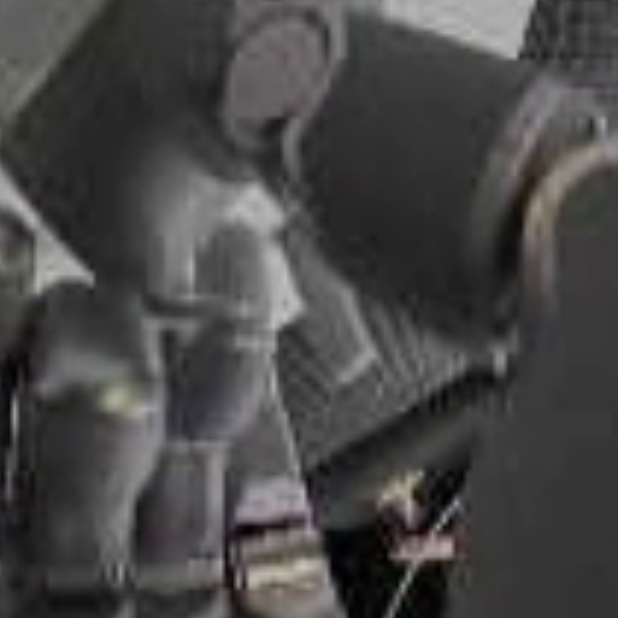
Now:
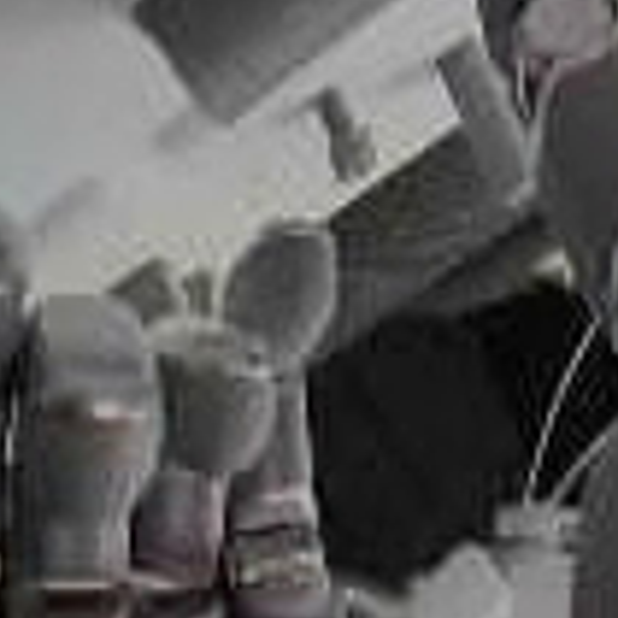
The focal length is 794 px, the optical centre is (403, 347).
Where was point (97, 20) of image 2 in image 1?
out of view
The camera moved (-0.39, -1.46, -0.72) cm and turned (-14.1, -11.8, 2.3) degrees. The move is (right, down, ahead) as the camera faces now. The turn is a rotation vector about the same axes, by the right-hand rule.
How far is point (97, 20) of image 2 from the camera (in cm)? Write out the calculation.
Same point in image 1: out of view, so can't triangulate
Estimated depth ~ 13.7 cm
